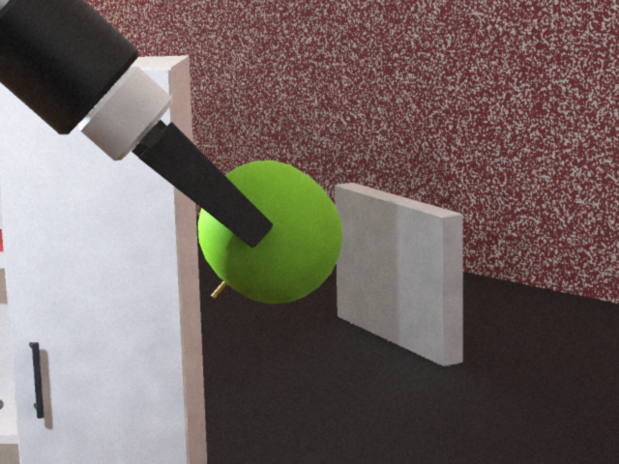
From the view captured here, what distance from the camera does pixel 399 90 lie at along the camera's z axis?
4621mm

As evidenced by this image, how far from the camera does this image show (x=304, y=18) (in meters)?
4.918

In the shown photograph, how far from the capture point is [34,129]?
199.6 centimetres

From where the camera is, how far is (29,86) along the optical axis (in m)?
0.654

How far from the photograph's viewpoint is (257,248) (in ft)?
2.185

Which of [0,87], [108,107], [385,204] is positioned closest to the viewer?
[108,107]

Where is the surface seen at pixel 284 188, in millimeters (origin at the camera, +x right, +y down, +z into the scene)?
(-12, -22, 673)

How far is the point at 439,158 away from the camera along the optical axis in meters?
4.537

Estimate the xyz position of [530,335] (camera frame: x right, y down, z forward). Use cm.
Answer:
(62.7, 29.5, 378.1)

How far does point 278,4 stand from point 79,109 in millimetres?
4429

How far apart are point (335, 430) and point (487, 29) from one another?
172.2 centimetres

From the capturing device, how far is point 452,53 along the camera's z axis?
14.502 feet

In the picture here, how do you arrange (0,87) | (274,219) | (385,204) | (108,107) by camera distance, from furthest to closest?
(385,204)
(0,87)
(274,219)
(108,107)

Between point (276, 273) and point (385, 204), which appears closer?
point (276, 273)

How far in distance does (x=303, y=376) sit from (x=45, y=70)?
9.410 ft

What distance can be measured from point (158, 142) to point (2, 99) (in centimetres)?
139.1

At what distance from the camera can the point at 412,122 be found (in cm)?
460.2

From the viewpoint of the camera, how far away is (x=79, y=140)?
2.027m

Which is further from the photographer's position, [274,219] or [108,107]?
[274,219]

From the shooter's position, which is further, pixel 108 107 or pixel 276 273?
pixel 276 273

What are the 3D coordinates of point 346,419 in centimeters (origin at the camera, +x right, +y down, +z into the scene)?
(8.8, 44.3, 315.7)

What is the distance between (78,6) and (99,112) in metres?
0.071

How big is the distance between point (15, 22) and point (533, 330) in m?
3.312
